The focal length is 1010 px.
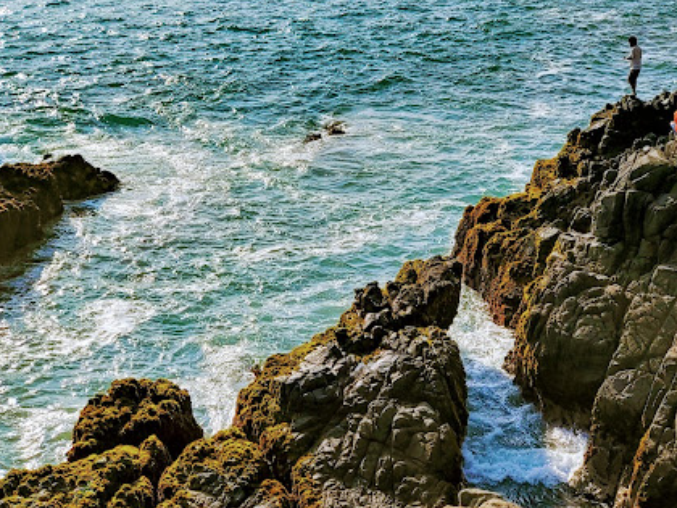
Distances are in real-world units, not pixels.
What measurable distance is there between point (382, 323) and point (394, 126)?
17302mm

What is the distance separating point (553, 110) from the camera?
36.9 metres

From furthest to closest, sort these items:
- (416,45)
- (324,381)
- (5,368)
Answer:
(416,45)
(5,368)
(324,381)

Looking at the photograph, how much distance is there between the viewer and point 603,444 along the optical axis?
17.6 meters

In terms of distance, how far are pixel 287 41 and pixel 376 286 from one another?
2591cm

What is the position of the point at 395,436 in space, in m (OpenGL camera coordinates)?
(0.94, -2.99, -16.69)

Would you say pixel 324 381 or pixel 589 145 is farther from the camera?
pixel 589 145

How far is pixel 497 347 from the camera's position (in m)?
22.3

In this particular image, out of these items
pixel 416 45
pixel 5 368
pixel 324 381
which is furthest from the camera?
pixel 416 45

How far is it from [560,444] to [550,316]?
7.70 feet

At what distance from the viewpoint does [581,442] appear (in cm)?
1863

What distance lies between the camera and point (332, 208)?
30251 millimetres

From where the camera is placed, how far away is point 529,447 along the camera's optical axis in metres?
18.8

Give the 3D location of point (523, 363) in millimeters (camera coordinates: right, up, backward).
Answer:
(3680, -2182, -20227)

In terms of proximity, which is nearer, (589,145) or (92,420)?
(92,420)

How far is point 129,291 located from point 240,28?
23.7 m

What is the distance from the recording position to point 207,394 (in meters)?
21.7

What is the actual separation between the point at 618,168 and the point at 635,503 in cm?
766

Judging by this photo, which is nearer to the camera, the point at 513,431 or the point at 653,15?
the point at 513,431

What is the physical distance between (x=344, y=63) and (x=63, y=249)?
17886 millimetres

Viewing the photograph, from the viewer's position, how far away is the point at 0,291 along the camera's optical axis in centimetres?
2599

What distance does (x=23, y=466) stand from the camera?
19.4 meters

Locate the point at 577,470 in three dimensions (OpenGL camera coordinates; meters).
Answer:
(4.21, -3.79, -17.91)
